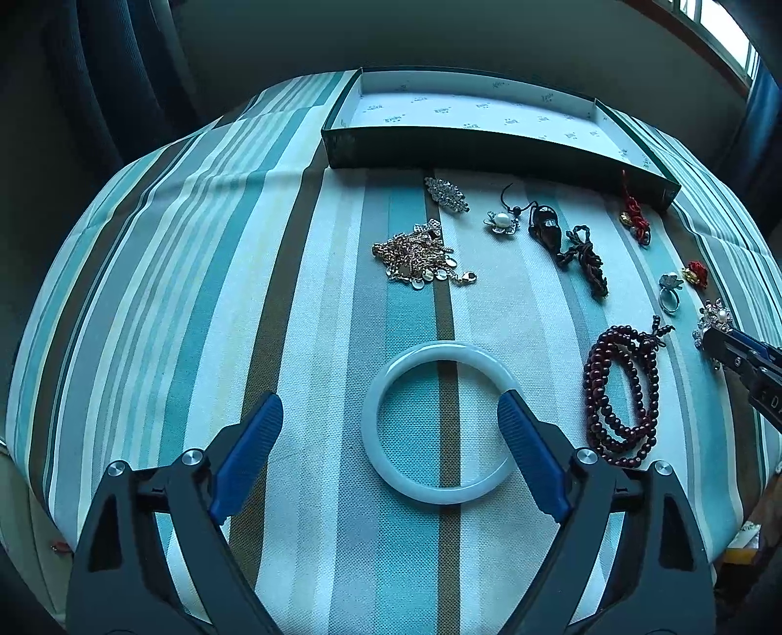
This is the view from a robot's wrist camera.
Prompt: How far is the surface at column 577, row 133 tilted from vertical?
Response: 89 deg

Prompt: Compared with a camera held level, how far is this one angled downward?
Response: 61 deg

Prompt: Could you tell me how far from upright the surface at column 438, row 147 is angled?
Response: 3 deg

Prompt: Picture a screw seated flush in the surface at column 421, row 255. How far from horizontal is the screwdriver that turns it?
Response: 80 deg

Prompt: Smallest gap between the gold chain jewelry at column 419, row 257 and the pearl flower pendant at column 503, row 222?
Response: 1.1 inches

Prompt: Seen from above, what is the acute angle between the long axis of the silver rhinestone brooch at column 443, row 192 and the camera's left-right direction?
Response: 62 deg

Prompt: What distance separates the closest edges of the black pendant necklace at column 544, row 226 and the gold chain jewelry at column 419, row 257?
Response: 2.0 inches

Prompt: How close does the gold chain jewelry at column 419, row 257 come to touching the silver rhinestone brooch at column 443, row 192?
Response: 0.7 inches

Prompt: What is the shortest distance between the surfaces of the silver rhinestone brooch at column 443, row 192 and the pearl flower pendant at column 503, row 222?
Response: 0.5 inches

